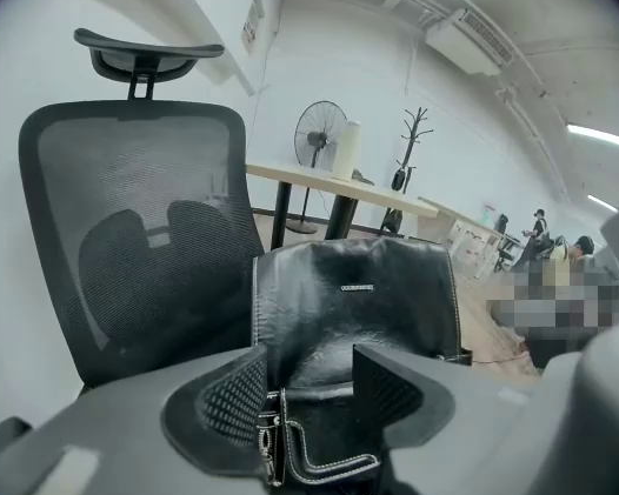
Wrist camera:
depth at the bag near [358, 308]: 18.3 cm.
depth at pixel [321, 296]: 18.3 cm.
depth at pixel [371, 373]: 8.9 cm.
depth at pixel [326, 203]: 216.2 cm.
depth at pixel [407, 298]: 18.1 cm.
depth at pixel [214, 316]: 35.9 cm.
